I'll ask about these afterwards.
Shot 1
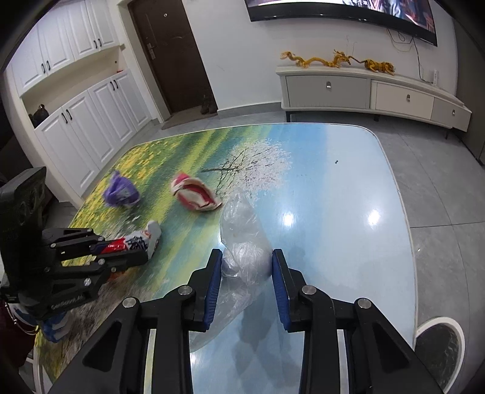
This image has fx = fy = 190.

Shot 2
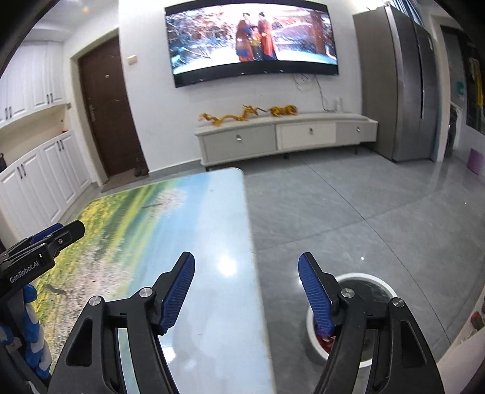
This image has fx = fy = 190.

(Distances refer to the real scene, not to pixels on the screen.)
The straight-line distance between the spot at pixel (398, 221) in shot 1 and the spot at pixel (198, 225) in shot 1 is 8.2 inches.
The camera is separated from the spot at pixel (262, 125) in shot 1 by 12.1 inches.
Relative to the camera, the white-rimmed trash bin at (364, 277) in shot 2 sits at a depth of 15.1 inches.
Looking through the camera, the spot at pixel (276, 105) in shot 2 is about 61.2 inches away.
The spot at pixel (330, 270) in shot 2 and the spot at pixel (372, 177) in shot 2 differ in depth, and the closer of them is the spot at pixel (330, 270) in shot 2.
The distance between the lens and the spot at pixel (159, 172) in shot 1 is 11.5 inches.
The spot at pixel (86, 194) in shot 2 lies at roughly 71.6 inches from the camera.
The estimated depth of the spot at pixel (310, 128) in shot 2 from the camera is 57.0 inches.
